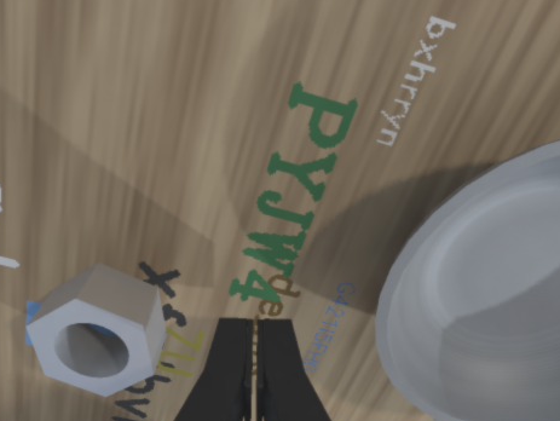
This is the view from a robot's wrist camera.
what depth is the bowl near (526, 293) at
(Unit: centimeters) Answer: 12.2 cm
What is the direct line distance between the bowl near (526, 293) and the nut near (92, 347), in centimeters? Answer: 12.9 cm
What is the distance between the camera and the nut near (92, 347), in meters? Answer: 0.125 m
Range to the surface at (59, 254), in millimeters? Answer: 118 mm
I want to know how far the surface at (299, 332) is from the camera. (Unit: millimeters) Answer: 132 mm
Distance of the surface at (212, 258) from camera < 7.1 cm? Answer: No
